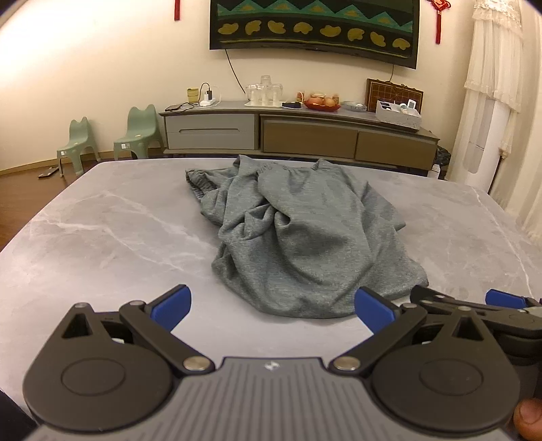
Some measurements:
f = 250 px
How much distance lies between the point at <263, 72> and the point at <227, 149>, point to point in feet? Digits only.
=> 2.0
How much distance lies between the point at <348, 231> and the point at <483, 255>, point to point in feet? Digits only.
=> 1.0
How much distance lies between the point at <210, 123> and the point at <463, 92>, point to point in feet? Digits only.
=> 6.3
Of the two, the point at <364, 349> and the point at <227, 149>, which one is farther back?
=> point at <227, 149>
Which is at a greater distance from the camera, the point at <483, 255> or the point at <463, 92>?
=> point at <463, 92>
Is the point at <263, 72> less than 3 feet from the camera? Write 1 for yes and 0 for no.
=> 0
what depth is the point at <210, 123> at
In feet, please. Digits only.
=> 4.6
